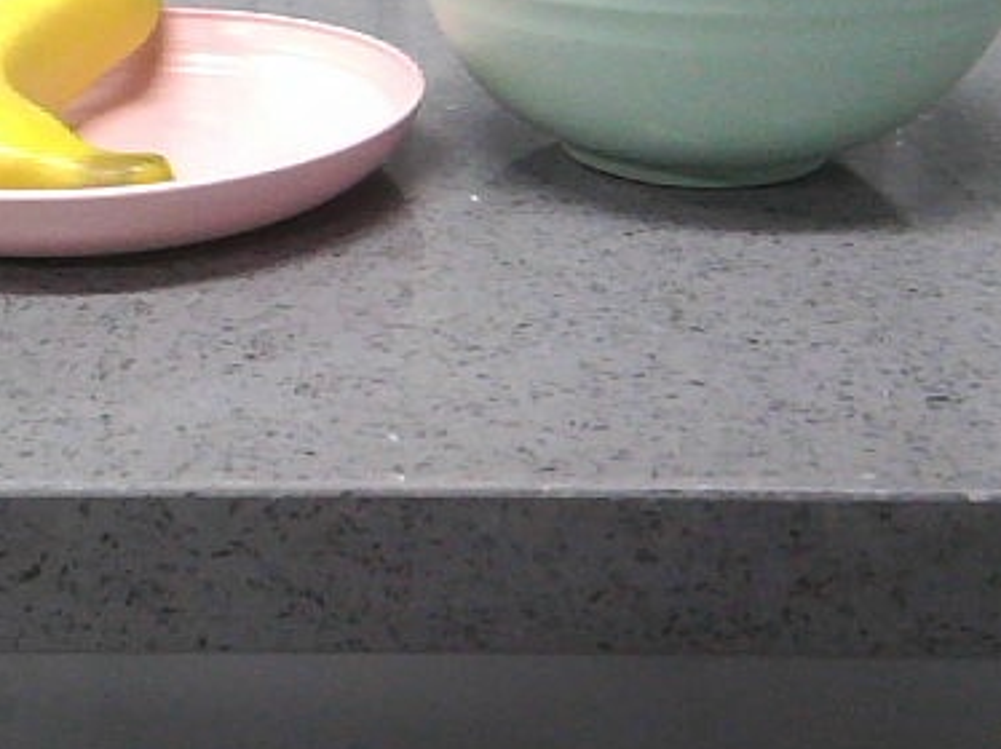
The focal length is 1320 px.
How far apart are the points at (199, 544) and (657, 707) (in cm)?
11.3
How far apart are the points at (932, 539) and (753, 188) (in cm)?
15.9
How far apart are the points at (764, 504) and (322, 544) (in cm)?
8.5
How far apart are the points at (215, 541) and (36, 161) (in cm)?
11.9
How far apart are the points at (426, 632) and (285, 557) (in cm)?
3.3
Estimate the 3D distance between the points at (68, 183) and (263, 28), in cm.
17.9
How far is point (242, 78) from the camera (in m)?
0.476
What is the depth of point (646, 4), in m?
0.328
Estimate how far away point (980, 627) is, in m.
0.262
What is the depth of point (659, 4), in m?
0.328
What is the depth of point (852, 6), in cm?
32.6
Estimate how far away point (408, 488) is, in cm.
25.3
